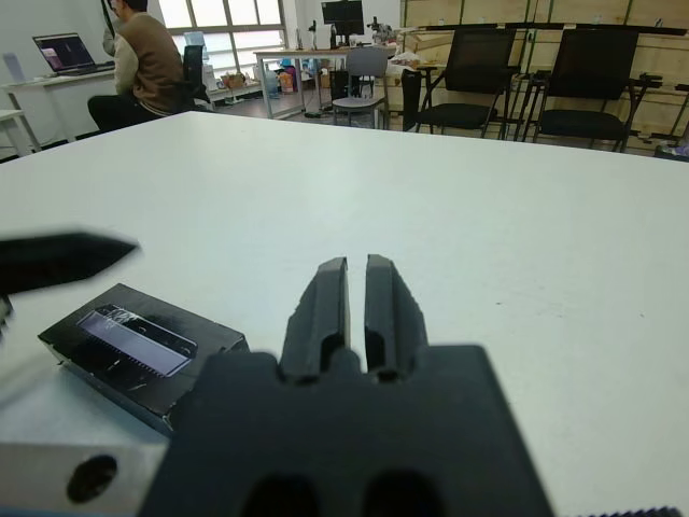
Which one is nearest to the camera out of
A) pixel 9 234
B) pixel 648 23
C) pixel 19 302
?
pixel 19 302

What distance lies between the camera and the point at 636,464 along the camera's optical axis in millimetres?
136

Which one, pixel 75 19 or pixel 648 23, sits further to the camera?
pixel 75 19

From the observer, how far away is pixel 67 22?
2.46 meters

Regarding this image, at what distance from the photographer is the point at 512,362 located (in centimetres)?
18.3

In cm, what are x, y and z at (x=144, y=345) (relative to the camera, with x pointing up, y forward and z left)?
(-3.8, 17.5, 11.5)

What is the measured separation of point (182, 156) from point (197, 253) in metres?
0.33

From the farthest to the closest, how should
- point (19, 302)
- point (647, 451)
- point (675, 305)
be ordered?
point (19, 302)
point (675, 305)
point (647, 451)

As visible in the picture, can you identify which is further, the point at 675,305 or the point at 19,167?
the point at 19,167

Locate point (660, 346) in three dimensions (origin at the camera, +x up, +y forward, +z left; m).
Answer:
(-0.042, 0.187, -0.182)

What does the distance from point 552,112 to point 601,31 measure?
462 mm

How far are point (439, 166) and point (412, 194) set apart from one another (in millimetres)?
103

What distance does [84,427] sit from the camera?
16.1 cm

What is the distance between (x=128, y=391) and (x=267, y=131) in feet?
1.99

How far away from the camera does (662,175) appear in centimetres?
39.5

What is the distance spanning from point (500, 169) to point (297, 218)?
0.28m

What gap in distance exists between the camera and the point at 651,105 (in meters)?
1.90

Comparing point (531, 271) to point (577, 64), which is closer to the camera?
point (531, 271)

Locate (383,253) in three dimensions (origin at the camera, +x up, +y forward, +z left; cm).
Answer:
(2.0, 28.0, -2.5)

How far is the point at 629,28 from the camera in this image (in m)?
1.80

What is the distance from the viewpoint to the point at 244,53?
3.98 meters

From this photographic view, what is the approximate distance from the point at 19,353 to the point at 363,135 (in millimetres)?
556

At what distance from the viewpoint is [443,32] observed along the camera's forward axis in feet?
7.76
